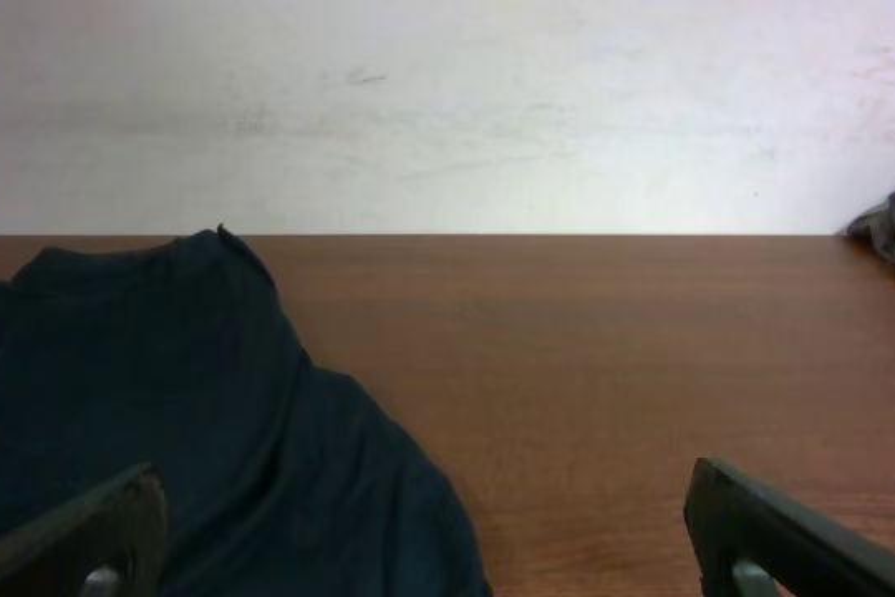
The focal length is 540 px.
Which way is the navy garment at (146, 433) from the fingertips, left or right, and how far?
(a) right by 0.166 m
(b) left by 0.166 m
b
What's the depth of the navy garment at (146, 433) in this frame?
(a) 0.313 m
(b) 0.149 m
a
